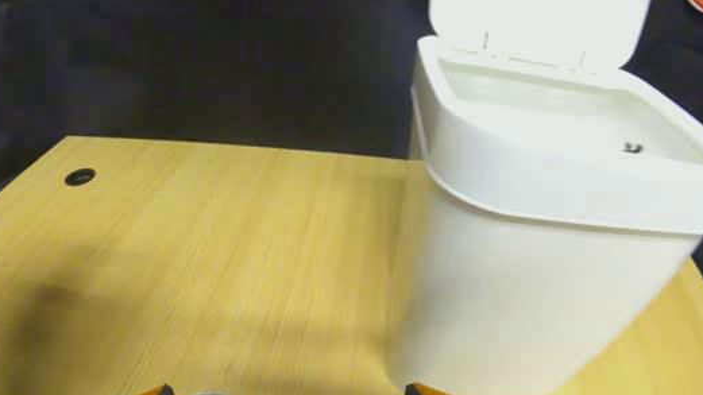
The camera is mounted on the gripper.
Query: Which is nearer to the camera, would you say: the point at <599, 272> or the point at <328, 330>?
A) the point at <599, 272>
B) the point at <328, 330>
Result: A
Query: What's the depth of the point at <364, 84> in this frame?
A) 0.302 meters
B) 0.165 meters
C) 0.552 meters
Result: C
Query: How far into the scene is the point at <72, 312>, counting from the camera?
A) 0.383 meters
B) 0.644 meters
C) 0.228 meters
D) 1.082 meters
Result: A
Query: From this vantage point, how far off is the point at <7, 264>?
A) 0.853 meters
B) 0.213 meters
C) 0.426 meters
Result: C
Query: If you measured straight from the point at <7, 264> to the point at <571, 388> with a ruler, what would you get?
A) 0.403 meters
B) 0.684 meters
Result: B
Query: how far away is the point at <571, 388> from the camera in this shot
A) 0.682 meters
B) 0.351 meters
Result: B
